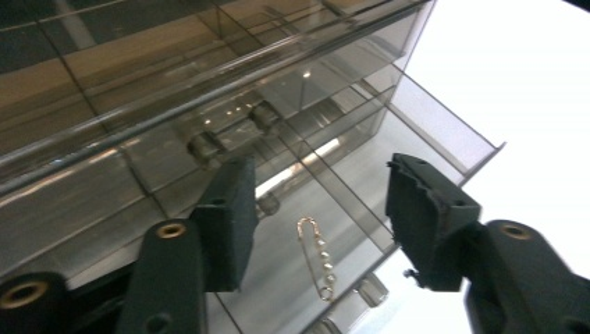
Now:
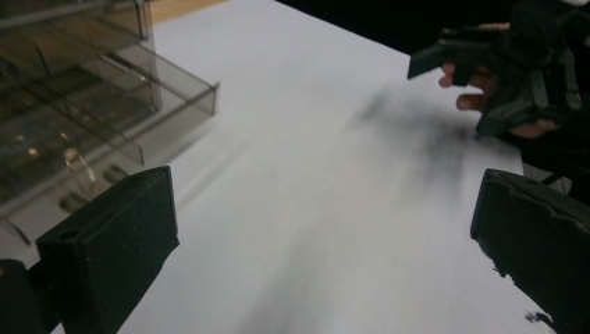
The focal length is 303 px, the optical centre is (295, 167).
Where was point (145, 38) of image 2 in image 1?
[403, 54]
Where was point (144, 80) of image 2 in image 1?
[378, 106]
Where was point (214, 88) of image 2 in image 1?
[497, 150]
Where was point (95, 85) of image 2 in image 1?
[332, 117]
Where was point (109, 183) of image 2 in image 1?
[358, 294]
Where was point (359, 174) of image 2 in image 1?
out of view
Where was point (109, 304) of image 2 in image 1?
on the gripper
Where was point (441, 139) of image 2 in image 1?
out of view
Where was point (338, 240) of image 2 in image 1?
out of view
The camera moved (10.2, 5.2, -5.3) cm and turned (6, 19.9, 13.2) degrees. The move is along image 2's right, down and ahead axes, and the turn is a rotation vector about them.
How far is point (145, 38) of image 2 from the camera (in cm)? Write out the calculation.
Match in image 1: (403, 54)
Lens distortion: small
With the camera's turn undone = (403, 54) rotated by (-6, -19.9, -13.2) degrees = (270, 85)
Disparity in x = 270 - 145 = 125 px
Pixels from centre = 270 - 295 = -25 px
Depth = (focal length * move right - pixels from centre * move ahead) / disparity = (303 * 10.2 - (-25) * (-5.3)) / 125 = (3090.6 - 132.5) / 125 = 2958.1 / 125 = 23.7 cm
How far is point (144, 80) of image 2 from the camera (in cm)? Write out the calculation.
Match in image 1: (378, 106)
Lens distortion: small
With the camera's turn undone = (378, 106) rotated by (-6, -19.9, -13.2) degrees = (259, 135)
Disparity in x = 259 - 144 = 115 px
Pixels from centre = 259 - 295 = -36 px
Depth = (focal length * move right - pixels from centre * move ahead) / disparity = (303 * 10.2 - (-36) * (-5.3)) / 115 = (3090.6 - 190.8) / 115 = 2899.8 / 115 = 25.2 cm
